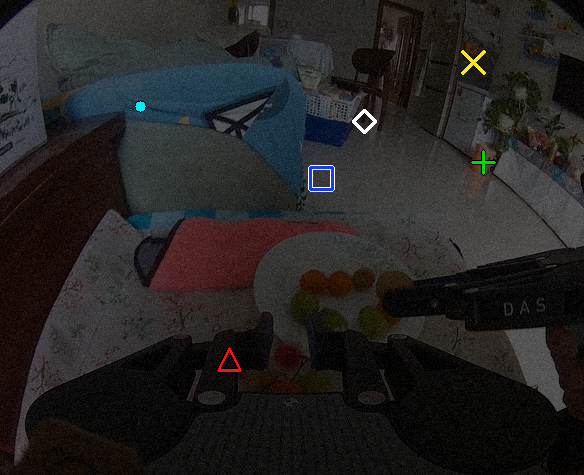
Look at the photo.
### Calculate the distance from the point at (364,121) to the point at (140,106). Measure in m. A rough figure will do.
About 2.7 metres, straight-line.

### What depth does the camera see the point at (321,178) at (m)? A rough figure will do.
Depth: 1.3 metres.

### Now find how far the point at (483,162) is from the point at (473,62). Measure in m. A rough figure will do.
Approximately 1.3 metres.

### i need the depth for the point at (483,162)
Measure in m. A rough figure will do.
About 1.8 metres from the camera.

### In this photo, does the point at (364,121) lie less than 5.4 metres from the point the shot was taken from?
Yep

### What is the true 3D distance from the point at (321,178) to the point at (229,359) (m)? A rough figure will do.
I'd say 1.3 metres.

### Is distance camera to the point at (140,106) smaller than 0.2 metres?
Nope

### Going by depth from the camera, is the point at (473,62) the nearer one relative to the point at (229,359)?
Nope

